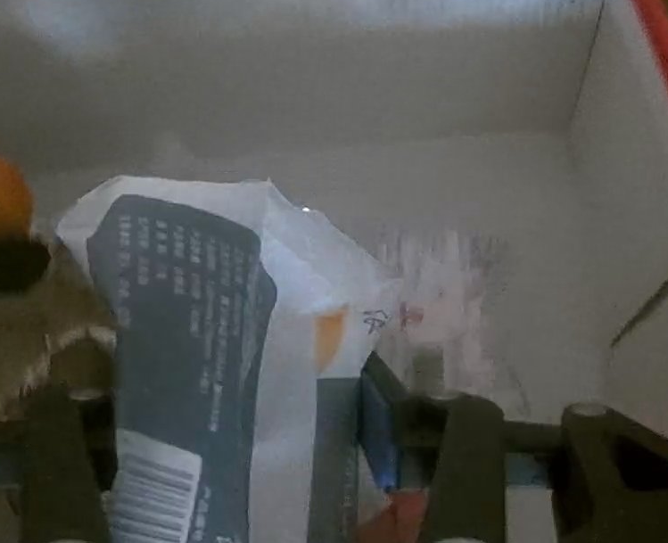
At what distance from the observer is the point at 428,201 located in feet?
0.88

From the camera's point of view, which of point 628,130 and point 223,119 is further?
point 223,119

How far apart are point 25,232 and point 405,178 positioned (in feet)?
0.51

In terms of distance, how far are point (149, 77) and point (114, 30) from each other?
0.088 feet

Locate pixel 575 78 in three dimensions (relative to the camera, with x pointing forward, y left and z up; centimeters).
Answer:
(24.5, -9.8, 7.4)

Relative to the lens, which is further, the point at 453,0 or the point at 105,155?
the point at 105,155

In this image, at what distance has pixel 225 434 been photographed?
0.361 ft

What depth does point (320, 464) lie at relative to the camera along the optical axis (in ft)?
0.39

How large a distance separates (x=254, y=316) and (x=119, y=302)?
0.02 m

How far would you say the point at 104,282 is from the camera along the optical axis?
4.20 inches

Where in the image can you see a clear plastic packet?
(431,290)

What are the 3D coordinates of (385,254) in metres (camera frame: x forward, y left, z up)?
(0.213, -0.017, 0.005)

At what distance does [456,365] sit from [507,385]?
1.9 cm

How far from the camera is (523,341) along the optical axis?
242 mm

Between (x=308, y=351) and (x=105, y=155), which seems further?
(x=105, y=155)

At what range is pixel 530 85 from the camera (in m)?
0.25

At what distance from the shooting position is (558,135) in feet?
0.90

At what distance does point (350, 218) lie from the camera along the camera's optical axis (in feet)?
0.89
